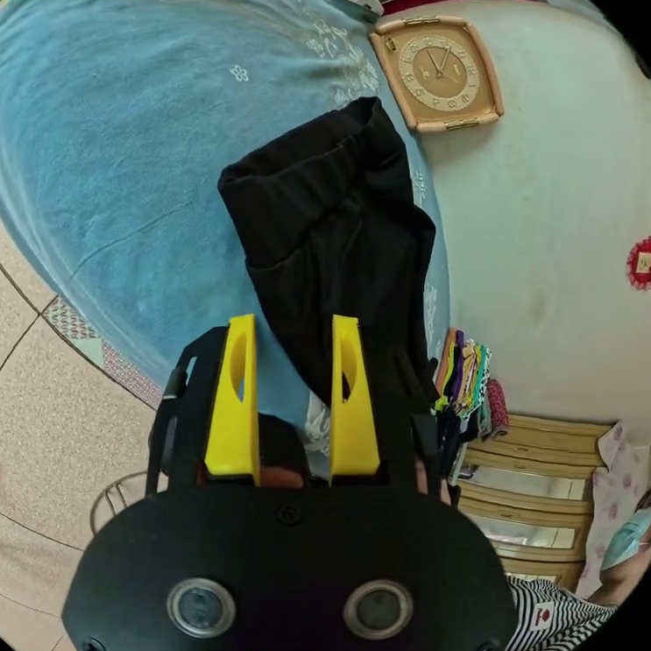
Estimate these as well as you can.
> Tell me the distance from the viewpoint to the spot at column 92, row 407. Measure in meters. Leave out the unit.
0.647
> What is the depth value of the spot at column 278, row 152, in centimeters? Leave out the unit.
27.1
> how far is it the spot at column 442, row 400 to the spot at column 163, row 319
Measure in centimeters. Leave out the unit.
168.2
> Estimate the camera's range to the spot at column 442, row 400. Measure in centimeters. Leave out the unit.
151.5
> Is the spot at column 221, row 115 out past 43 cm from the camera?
No.
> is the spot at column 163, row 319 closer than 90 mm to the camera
No.
